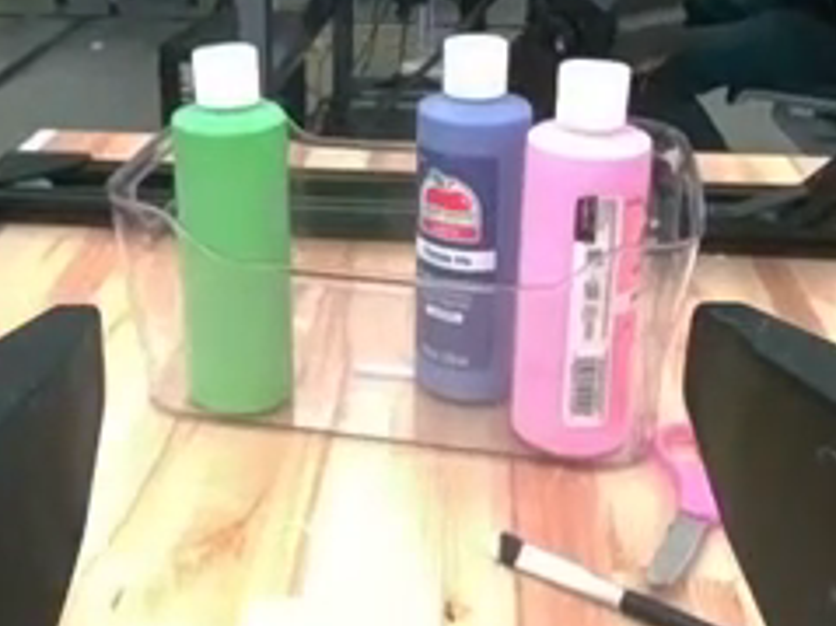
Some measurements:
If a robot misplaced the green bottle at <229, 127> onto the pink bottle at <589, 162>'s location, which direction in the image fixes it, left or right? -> left
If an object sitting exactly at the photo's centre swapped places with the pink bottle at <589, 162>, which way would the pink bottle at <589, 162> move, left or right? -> left
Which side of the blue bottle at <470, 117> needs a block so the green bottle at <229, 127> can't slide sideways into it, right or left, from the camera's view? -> left
